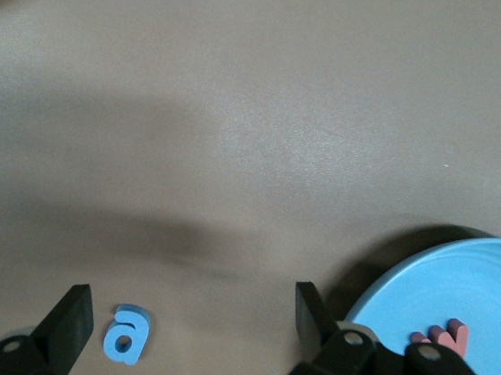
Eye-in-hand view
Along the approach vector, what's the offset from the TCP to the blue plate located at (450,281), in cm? approx. 5.8 cm
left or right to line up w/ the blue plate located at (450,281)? right
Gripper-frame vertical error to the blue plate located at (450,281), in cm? 2.6 cm down
